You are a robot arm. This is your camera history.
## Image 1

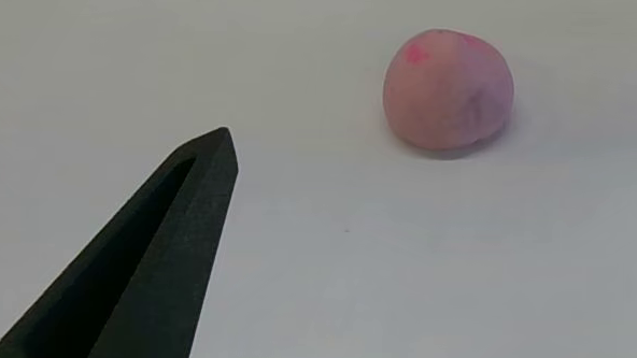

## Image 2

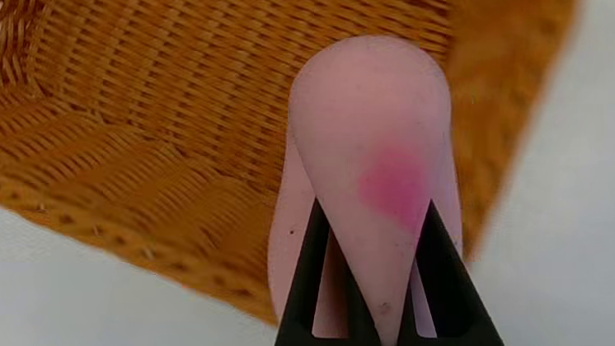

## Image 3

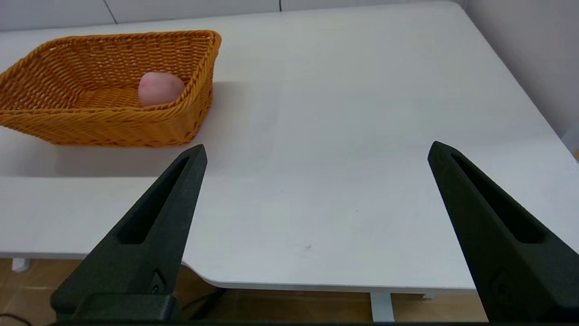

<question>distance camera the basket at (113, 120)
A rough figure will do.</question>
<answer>31 cm</answer>
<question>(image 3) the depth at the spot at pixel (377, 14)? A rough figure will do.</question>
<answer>57 cm</answer>
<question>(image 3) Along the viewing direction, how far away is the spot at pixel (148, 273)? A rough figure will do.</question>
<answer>7 cm</answer>
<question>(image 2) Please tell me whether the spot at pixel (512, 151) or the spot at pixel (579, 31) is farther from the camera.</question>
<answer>The spot at pixel (579, 31)</answer>
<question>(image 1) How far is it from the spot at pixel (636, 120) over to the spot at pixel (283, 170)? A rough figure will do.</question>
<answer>17 cm</answer>
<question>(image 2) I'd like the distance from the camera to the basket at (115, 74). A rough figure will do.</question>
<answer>31 cm</answer>
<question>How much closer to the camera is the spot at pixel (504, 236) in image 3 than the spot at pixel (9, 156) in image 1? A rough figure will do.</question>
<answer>30 cm</answer>
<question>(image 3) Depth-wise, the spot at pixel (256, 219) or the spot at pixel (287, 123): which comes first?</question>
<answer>The spot at pixel (256, 219)</answer>
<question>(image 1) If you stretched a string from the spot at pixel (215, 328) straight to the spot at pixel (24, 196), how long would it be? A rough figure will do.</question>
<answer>13 cm</answer>
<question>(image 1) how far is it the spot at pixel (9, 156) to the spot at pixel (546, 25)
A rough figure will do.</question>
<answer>29 cm</answer>
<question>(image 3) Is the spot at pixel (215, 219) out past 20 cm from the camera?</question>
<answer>Yes</answer>
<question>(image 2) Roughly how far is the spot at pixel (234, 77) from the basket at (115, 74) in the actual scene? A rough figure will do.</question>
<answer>7 cm</answer>
